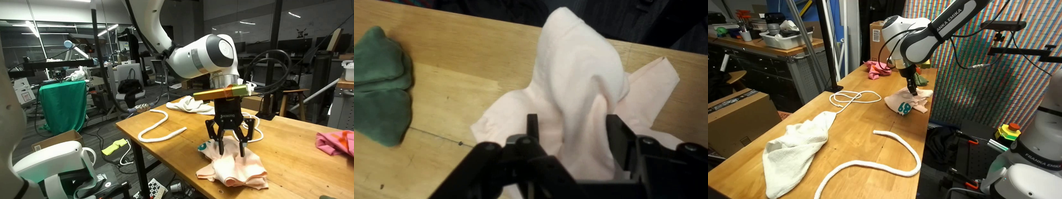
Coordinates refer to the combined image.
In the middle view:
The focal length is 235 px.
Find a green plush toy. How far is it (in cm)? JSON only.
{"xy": [369, 71], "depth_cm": 25.4}
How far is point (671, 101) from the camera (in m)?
0.215
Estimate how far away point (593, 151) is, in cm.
17.2
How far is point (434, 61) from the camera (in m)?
0.277
